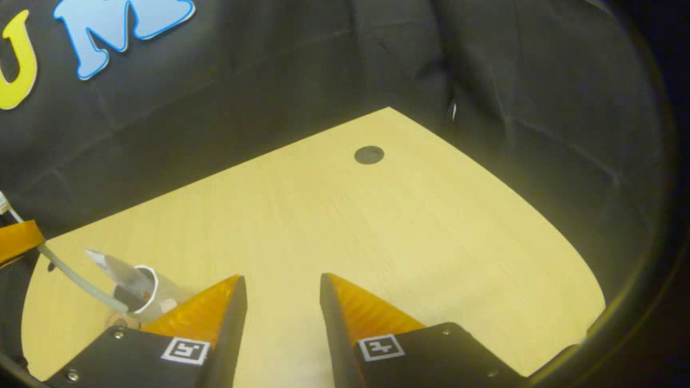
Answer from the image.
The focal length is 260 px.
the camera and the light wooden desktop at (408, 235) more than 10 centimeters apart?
Yes
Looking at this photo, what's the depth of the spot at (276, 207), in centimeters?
39.6 centimeters
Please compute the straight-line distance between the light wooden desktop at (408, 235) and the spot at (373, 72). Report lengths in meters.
0.459 meters
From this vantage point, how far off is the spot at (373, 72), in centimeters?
57.3 centimeters
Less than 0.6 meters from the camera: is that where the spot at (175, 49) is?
Yes
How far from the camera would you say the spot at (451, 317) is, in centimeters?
22.9 centimeters
